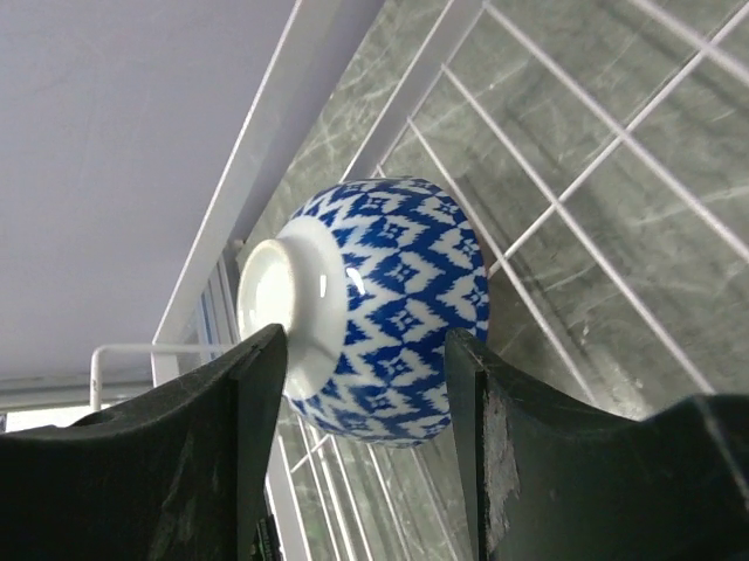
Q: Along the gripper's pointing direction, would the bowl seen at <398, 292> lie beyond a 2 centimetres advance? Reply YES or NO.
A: NO.
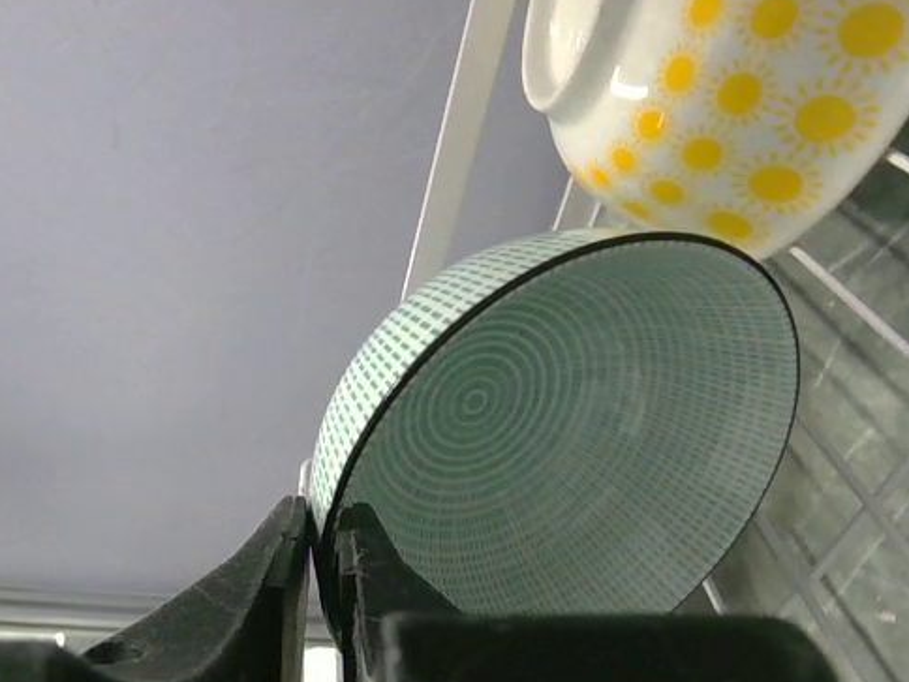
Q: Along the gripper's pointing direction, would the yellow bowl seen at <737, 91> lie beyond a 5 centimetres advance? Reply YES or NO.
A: YES.
